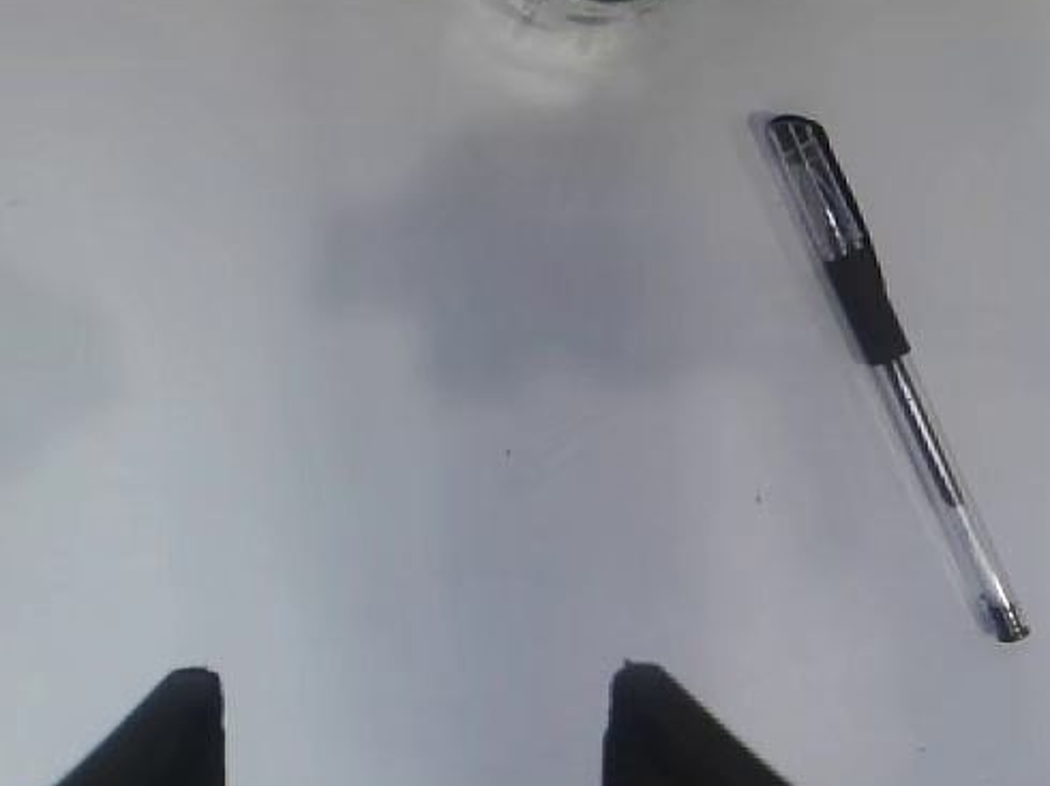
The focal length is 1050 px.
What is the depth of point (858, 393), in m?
0.279
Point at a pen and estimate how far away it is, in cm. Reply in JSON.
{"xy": [819, 191], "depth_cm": 26.9}
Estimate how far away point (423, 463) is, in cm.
26.5
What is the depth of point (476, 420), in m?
0.267
